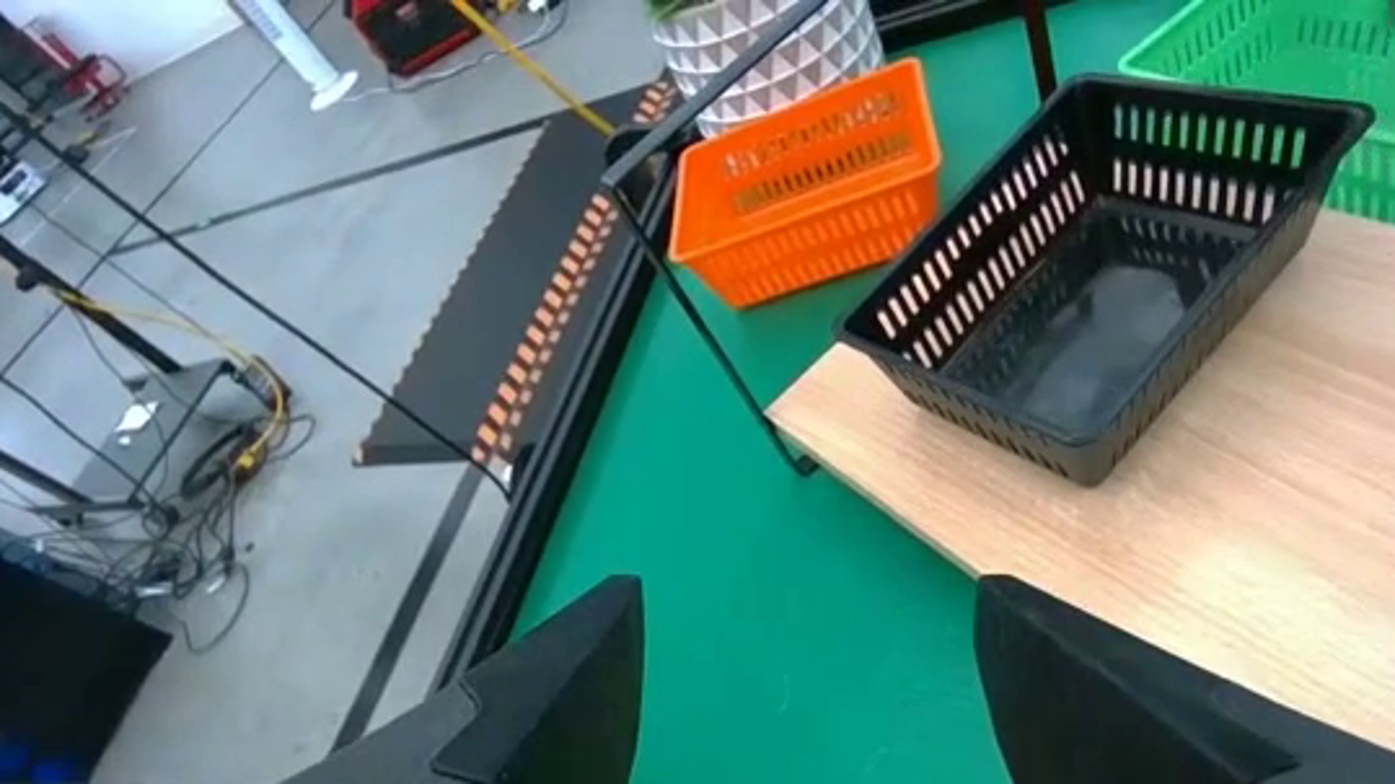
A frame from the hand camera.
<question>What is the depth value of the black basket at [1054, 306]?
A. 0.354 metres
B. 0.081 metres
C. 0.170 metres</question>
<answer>A</answer>
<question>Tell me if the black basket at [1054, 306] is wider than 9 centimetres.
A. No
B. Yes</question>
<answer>B</answer>
